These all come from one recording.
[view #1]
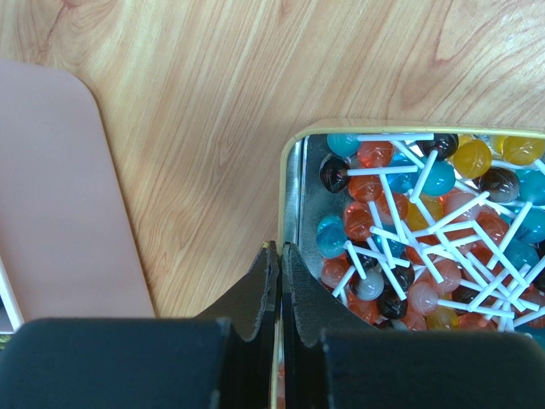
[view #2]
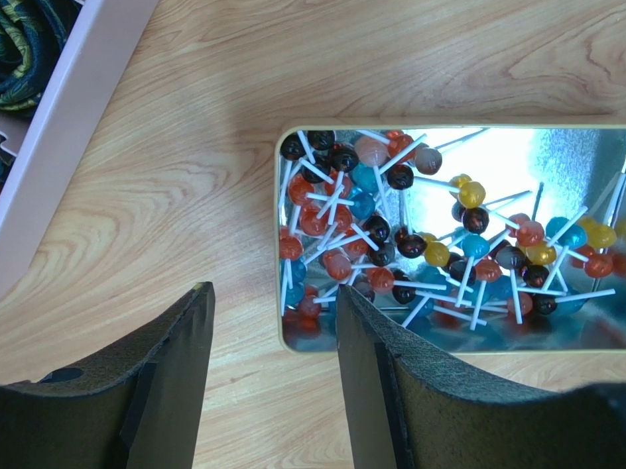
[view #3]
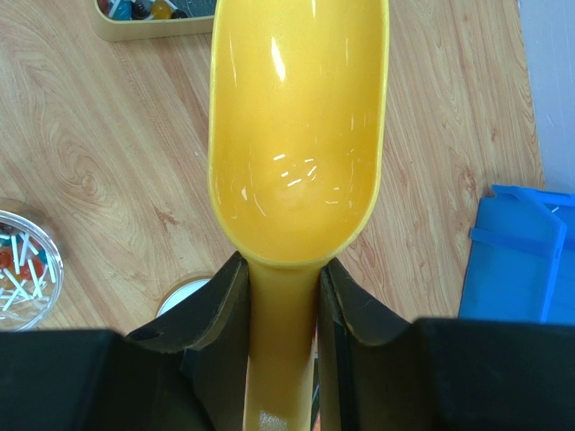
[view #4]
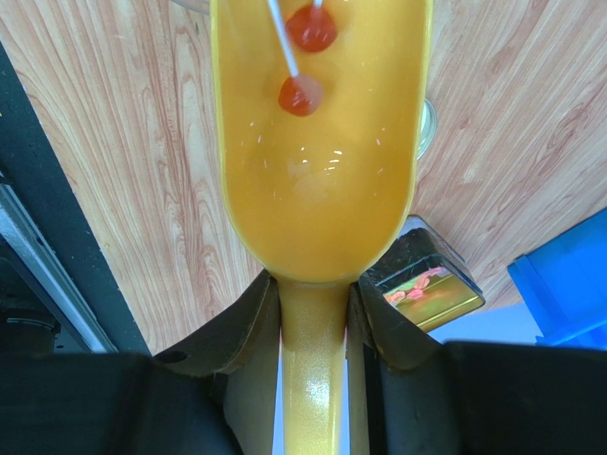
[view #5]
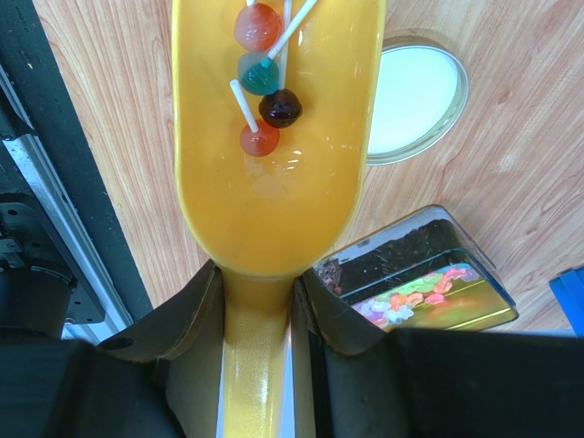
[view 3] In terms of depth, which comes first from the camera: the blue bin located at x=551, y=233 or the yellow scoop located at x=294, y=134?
The yellow scoop is the nearer one.
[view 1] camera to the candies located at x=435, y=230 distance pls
That's 14.8cm.
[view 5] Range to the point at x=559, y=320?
About 59.5cm from the camera.
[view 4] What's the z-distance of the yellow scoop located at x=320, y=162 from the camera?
Depth: 12.4cm.
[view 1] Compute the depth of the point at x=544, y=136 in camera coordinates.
It's 12.5cm away.
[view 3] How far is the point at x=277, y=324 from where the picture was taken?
Around 12.9cm.
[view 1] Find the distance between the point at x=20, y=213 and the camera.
It's 14.2cm away.
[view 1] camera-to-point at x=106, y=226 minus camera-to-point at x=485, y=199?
Around 4.5cm deeper.
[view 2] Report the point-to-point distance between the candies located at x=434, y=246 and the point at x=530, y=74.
Just about 10.0cm.
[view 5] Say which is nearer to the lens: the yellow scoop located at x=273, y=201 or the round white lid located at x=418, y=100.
Pretty sure it's the yellow scoop.
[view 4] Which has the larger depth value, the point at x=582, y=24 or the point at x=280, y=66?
The point at x=582, y=24 is further away.
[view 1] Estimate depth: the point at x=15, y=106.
14.6cm or so.
